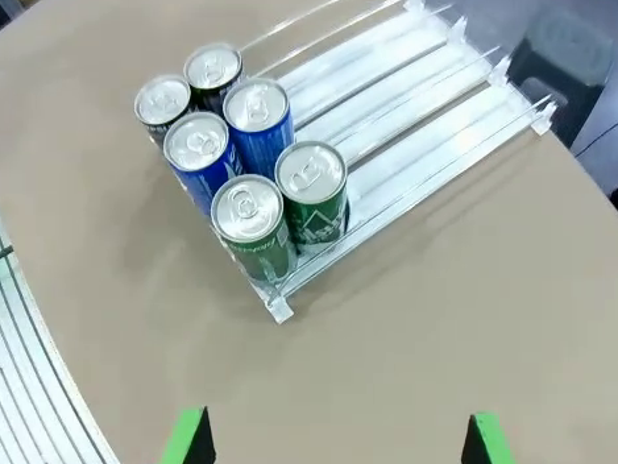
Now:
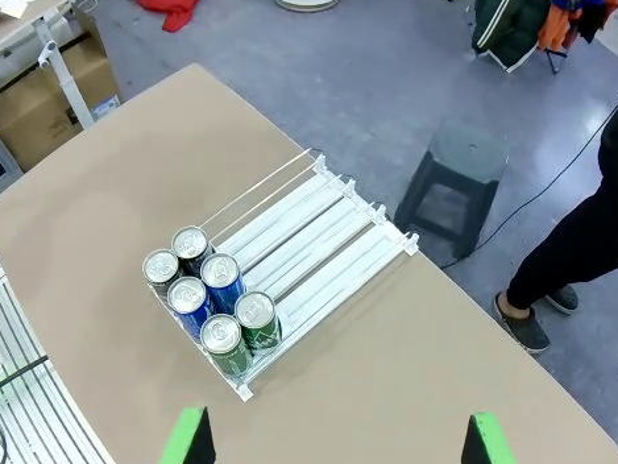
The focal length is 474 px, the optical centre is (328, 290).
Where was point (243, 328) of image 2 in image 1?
[286, 203]
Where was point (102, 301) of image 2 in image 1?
[88, 164]
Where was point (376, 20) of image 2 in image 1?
out of view
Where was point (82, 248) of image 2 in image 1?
[73, 96]
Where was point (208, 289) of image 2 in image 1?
[234, 134]
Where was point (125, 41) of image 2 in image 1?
out of view
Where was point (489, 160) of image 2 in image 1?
[593, 61]
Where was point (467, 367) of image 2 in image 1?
[607, 306]
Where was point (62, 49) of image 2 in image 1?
out of view
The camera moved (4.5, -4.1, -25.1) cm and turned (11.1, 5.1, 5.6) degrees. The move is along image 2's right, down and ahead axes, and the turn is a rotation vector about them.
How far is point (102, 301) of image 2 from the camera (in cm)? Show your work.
Match in image 1: (88, 164)
Lens distortion: too large to triangulate
Depth by eye ~ 74.3 cm
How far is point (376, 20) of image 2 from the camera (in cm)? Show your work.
Match in image 1: out of view, so can't triangulate
Depth by eye ~ 239.8 cm
